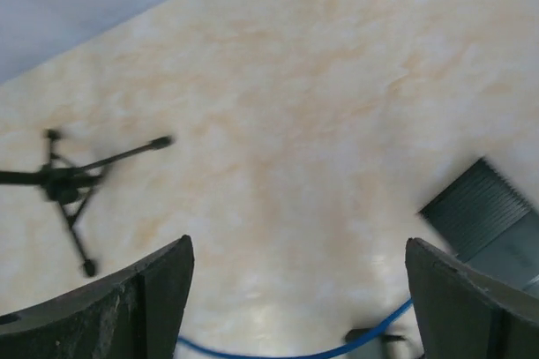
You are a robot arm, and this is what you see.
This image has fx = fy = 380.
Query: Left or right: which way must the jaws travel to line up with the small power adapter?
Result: right
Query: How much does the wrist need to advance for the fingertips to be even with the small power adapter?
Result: 18 mm
